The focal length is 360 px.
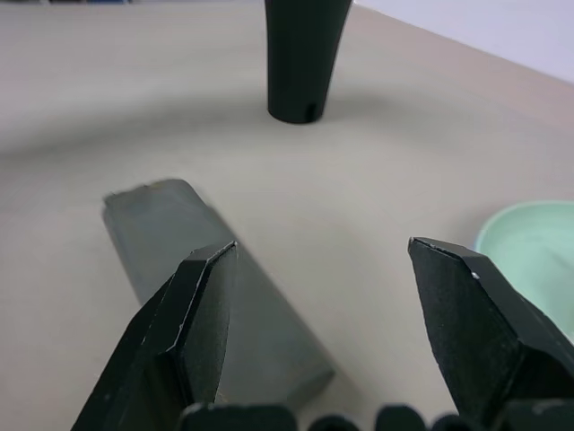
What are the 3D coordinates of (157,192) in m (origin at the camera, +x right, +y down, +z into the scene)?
(-0.080, -0.015, 0.226)

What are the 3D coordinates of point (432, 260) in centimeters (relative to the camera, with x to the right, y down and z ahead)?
(3.8, 1.1, 8.9)

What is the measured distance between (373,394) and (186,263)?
119 millimetres

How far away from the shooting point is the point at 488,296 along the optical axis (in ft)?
0.217

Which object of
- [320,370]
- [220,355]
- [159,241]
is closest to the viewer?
[220,355]

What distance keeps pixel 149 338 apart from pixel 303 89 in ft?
0.981

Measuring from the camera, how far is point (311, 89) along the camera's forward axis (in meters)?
0.326

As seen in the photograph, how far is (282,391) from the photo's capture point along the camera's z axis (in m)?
0.136

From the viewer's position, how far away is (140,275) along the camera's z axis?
0.179 meters

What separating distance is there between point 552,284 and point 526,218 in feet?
0.146

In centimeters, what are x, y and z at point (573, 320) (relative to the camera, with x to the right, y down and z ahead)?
(16.0, 5.7, 19.2)

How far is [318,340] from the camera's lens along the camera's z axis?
0.570ft

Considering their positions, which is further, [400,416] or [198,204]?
[198,204]

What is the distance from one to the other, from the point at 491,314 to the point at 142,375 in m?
0.062

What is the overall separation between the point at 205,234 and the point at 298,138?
165mm

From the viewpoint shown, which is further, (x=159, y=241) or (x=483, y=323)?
(x=159, y=241)

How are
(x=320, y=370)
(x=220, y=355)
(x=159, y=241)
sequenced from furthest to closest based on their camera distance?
1. (x=159, y=241)
2. (x=320, y=370)
3. (x=220, y=355)

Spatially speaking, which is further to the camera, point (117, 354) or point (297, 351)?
point (297, 351)

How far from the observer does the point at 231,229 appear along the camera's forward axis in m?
0.235

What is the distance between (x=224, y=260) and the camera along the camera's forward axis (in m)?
0.089

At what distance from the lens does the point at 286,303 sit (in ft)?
0.567

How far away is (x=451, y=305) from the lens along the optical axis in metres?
0.077

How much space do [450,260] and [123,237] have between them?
6.86 inches
